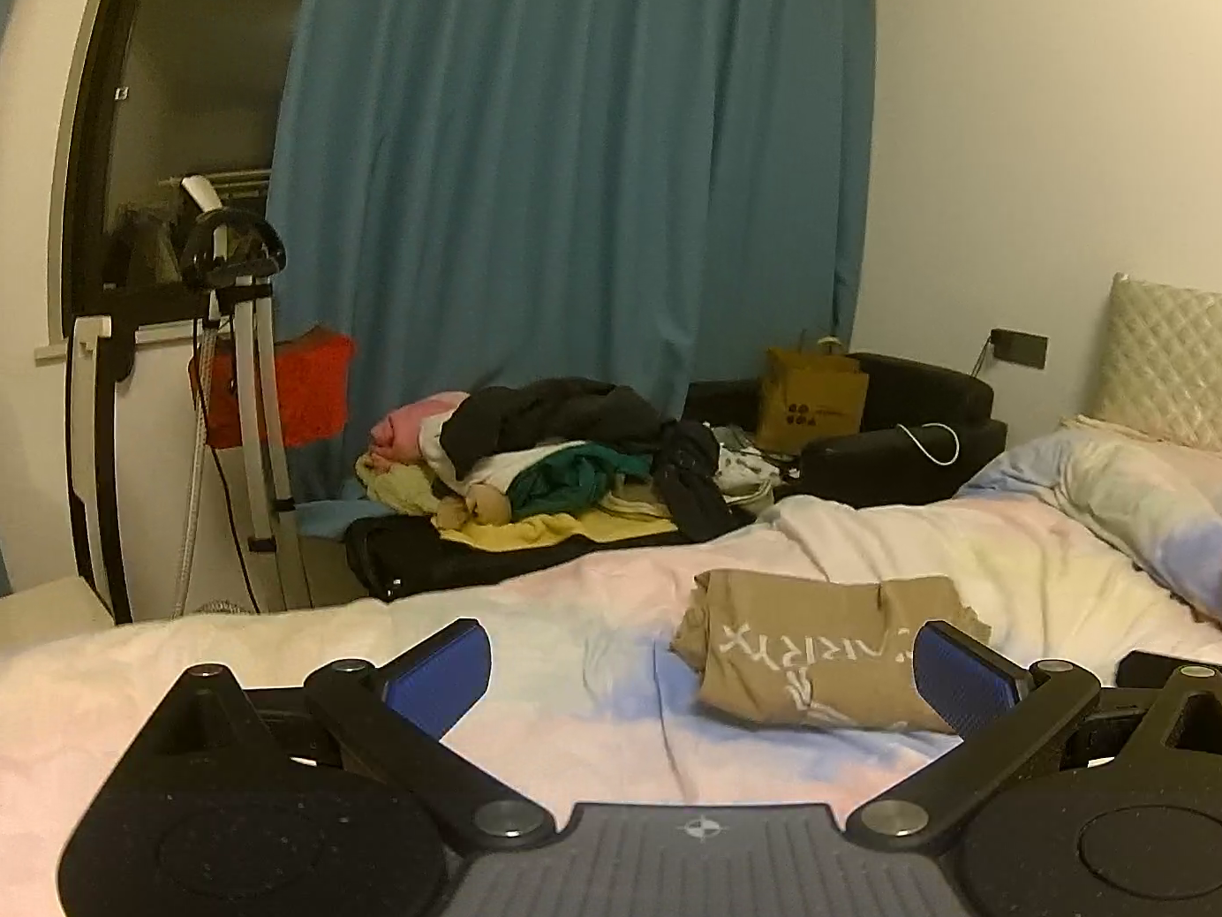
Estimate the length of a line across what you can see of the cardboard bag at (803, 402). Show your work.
Real size ~ 27.4 cm
Endpoints: (762, 397), (862, 409)
Size in the image = sqrt((862 - 762)**2 + (409 - 397)**2) = 101 px
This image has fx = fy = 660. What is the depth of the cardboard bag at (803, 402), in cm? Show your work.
Distance from the camera = focal length * real size / size in the image = 660 * 27.4 / 101 = 179.0 cm
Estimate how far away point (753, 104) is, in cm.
172.1
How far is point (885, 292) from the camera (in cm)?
200.7
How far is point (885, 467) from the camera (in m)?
1.329
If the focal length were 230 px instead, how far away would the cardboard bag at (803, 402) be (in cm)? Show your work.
Distance from the camera = focal length * real size / size in the image = 230 * 27.4 / 101 = 62.4 cm
